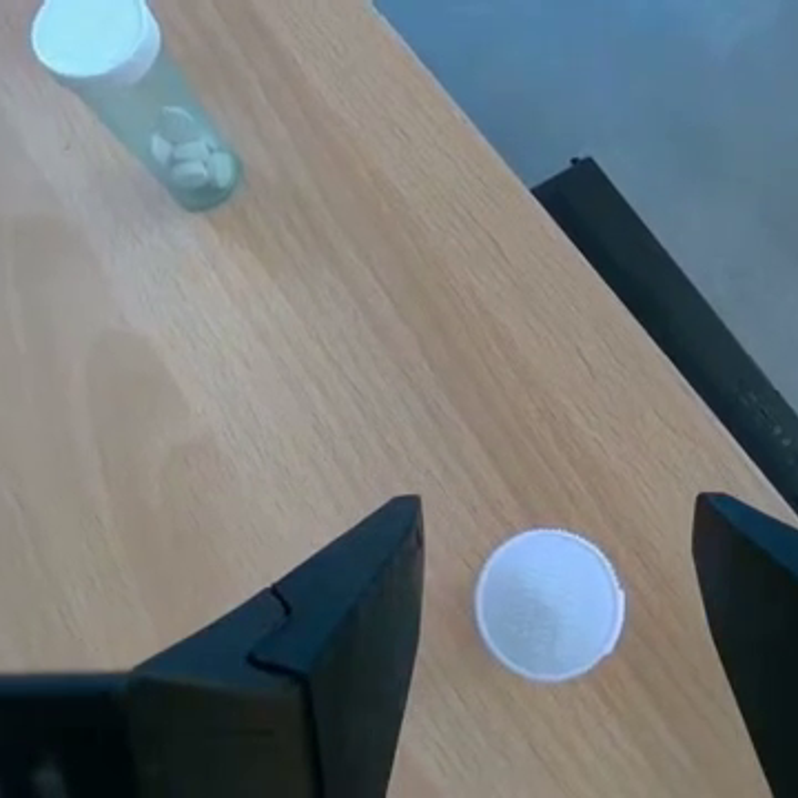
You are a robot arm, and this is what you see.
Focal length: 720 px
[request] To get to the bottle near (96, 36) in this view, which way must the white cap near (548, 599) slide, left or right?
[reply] Left.
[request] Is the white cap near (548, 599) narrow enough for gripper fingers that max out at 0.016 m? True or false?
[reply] False.
